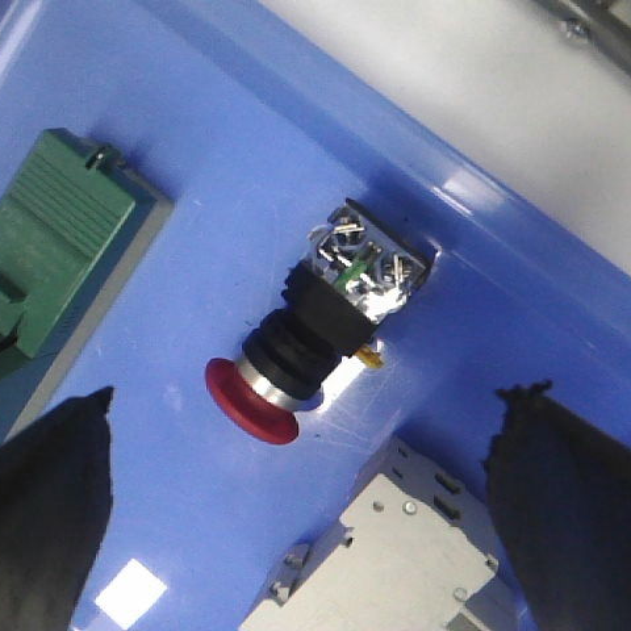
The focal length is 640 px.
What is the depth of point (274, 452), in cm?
23.9
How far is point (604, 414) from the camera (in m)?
0.21
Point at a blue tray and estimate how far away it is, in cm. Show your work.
Position in the image: (245, 124)
Edges: (295, 34), (295, 540)
Size in the image = 540 - 34 = 506 px
Actual size ~ 17.5 cm
Distance = focal length * actual size / size in the image = 640 * 17.5 / 506 = 22.1 cm
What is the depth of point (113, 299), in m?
0.25
